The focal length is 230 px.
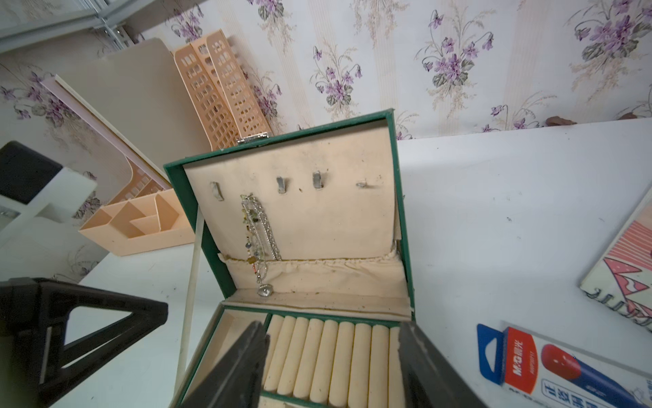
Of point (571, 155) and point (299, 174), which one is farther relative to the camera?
point (571, 155)

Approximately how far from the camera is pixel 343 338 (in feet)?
0.717

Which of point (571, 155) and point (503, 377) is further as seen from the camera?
point (571, 155)

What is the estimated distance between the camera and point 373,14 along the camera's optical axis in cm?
42.2

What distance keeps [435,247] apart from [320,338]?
0.191 metres

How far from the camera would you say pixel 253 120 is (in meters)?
0.587

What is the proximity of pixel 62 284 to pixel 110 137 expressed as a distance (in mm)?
364

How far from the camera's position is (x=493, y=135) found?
0.435 meters

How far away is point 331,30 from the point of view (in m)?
0.461

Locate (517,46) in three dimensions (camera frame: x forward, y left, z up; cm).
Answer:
(38.5, -31.9, 24.6)

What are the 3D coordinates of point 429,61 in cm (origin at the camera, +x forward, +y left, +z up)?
(43.9, -19.4, 25.4)

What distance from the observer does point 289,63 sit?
53.0 centimetres

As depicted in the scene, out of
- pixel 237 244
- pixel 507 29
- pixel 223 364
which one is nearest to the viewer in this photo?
pixel 223 364

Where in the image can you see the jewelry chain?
(258, 233)

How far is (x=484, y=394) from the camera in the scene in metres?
0.204

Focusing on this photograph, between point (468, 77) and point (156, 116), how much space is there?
614 mm

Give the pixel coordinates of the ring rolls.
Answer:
(328, 356)

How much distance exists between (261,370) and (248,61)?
62.8 cm

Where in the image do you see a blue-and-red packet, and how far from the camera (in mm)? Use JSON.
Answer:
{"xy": [550, 367], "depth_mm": 192}

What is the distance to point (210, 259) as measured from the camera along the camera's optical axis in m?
0.274
